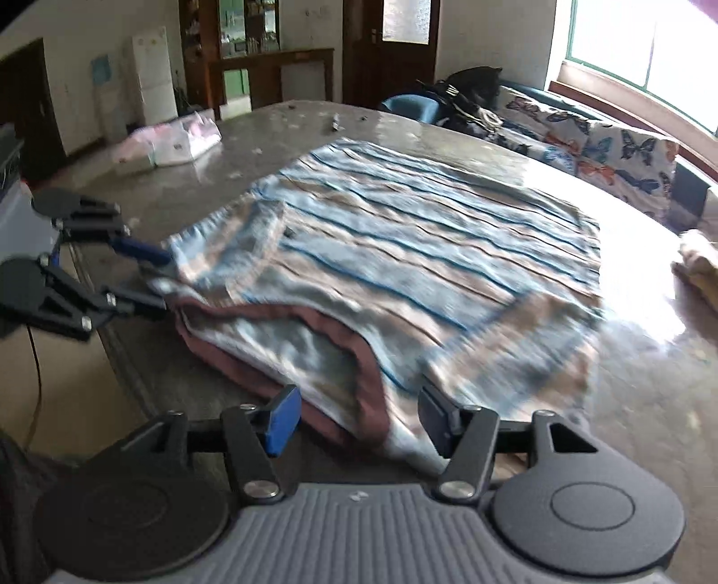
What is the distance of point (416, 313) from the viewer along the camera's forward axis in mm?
240

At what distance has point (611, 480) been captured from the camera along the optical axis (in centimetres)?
4.8

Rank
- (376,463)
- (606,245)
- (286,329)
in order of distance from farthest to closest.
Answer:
(606,245)
(286,329)
(376,463)

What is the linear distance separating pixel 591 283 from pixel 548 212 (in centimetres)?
14.0

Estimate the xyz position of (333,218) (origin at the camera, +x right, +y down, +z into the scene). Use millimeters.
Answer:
(-27, -96, 338)

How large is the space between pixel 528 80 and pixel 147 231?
7.254ft

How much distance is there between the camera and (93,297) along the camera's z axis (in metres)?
0.17

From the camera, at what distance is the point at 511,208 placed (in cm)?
37.7

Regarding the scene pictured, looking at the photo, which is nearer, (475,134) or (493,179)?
(493,179)

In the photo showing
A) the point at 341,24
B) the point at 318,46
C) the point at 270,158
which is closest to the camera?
the point at 270,158

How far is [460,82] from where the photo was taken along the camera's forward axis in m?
1.63

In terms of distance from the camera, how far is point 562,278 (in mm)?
276

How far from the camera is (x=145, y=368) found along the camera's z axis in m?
0.21

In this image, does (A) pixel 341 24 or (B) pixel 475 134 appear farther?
(A) pixel 341 24

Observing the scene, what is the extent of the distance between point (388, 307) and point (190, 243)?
0.20 meters

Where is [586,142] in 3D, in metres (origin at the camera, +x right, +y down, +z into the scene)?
(1.231, -0.907, 1.321)

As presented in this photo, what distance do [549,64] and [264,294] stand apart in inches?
87.56

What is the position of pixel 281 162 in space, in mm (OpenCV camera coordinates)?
(-116, -221, 459)

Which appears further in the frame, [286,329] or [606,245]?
[606,245]

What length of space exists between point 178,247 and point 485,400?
281 millimetres

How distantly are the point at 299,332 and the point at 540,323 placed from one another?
0.18 metres

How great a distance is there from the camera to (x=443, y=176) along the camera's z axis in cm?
43.2

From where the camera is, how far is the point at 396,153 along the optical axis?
0.48m
